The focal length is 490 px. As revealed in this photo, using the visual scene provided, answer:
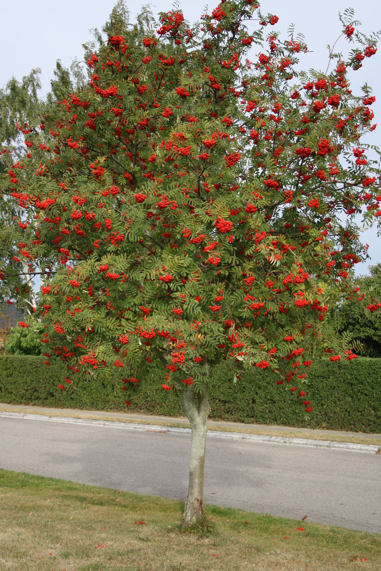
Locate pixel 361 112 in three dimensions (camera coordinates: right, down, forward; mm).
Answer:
(1760, -1788, 5055)

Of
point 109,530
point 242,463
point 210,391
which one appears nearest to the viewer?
point 109,530

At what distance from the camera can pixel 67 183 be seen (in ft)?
17.5

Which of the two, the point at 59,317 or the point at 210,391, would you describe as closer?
the point at 59,317

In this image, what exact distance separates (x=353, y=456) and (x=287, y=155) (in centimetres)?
779

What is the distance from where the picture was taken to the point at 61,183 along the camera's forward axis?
5.11 m

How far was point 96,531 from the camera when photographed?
5.63 m

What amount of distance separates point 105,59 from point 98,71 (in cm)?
19

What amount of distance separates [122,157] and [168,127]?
32.6 inches

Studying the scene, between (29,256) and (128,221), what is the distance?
49.9 inches

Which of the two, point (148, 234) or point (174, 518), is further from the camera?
point (174, 518)

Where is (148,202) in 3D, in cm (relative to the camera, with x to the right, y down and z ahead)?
(-41, -80, 471)

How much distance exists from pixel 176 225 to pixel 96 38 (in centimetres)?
1758

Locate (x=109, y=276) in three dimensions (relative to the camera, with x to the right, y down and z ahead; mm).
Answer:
(-720, -79, 4348)

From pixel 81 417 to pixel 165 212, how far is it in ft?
39.5

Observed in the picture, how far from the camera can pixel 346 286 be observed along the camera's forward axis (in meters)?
5.30

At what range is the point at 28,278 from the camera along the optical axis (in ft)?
89.7

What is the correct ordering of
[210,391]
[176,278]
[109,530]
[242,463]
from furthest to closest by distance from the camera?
[210,391] → [242,463] → [109,530] → [176,278]

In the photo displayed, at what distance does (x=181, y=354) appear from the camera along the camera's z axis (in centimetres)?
416

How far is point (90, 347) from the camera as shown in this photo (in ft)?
15.8

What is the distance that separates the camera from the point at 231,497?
7.74 meters

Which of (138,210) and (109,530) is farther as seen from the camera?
(109,530)

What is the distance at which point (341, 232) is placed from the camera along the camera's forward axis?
551cm
